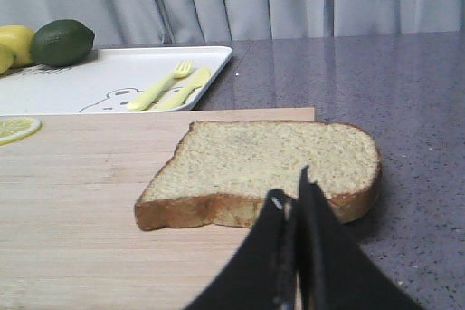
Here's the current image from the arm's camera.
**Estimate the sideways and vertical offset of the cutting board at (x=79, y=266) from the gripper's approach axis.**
left: 11.1 centimeters, then down: 9.2 centimeters

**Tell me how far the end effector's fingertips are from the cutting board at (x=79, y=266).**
16.9 centimeters

